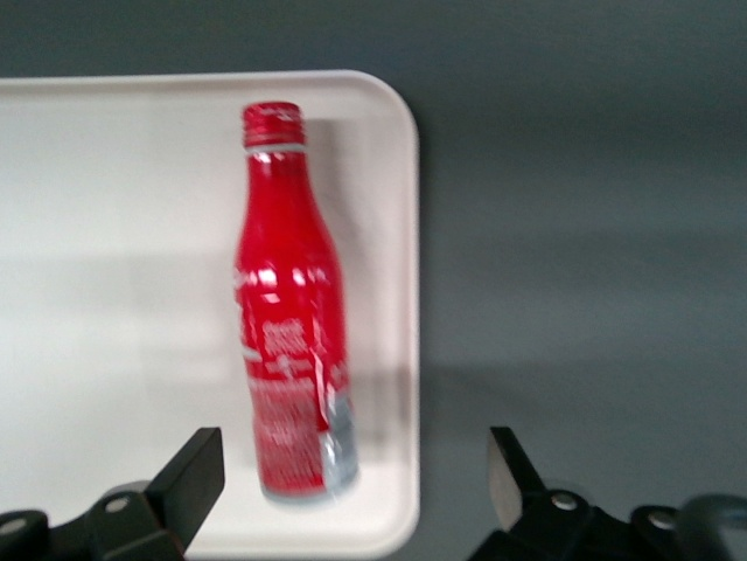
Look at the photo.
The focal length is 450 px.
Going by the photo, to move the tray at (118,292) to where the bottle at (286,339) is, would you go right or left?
Right.
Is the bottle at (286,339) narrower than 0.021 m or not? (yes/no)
No.
